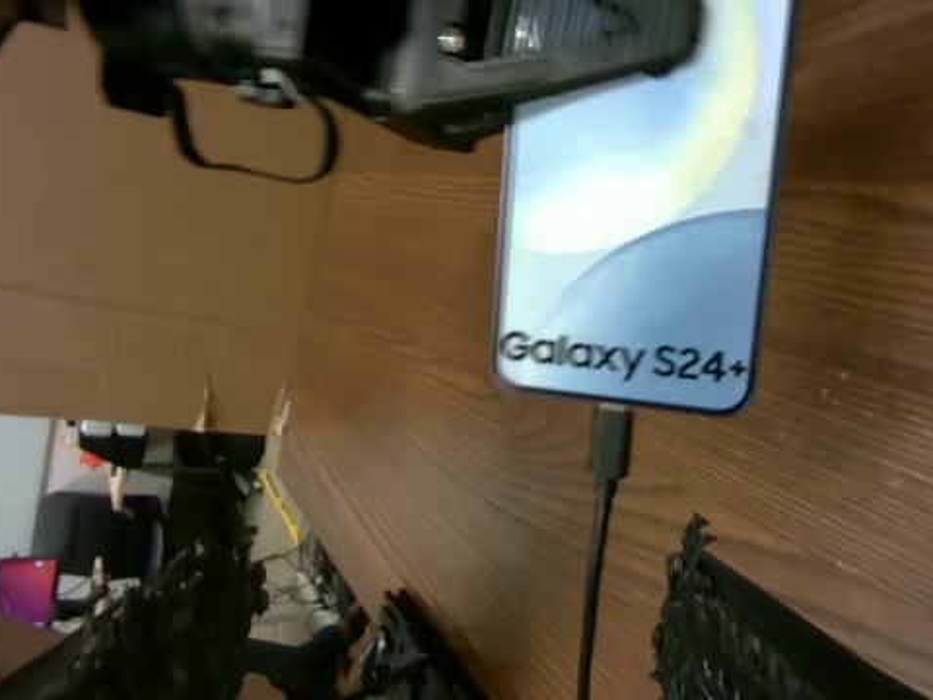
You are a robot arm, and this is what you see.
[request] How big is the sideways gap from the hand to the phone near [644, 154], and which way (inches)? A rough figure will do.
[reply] That's 2 in to the right.
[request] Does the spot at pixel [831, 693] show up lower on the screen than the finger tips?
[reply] Yes.
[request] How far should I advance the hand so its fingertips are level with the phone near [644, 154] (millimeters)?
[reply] 110 mm more.
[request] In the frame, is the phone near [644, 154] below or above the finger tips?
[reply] The phone near [644, 154] appears above the finger tips in the frame.
